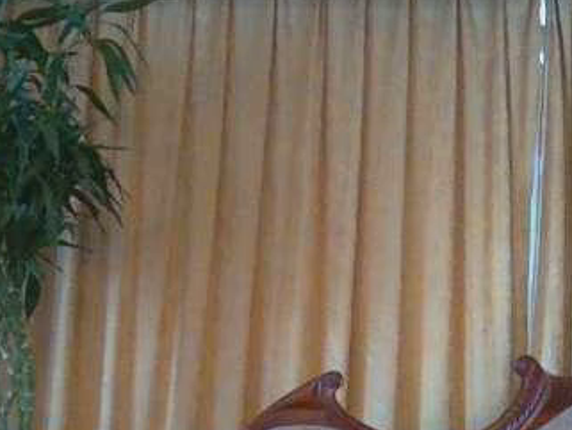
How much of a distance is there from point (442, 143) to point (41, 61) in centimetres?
144.9

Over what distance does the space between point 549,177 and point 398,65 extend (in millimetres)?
697

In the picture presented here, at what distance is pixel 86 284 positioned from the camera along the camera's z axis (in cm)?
266.3

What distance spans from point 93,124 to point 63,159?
2.475 feet

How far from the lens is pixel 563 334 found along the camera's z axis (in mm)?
2537

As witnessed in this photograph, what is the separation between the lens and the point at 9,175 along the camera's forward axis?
197.9 cm

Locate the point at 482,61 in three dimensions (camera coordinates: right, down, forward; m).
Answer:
(0.729, -0.568, 2.743)

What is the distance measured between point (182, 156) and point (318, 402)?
115.7 centimetres

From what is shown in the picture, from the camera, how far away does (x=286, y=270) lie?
2.634 metres

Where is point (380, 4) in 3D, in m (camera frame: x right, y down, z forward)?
(0.356, -0.800, 2.801)

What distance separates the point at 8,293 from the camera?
2015 millimetres

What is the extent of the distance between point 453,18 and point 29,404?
6.749ft

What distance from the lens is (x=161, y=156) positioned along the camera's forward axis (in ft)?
8.976

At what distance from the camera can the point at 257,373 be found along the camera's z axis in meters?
2.577

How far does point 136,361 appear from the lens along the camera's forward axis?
2605 mm

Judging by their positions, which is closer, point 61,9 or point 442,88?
point 61,9

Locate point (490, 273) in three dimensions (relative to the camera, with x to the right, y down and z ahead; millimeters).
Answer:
(737, 217, 2576)

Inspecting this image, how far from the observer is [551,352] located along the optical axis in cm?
249.5

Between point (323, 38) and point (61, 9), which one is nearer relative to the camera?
point (61, 9)

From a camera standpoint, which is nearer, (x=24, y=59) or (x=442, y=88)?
(x=24, y=59)

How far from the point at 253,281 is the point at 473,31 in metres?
1.254
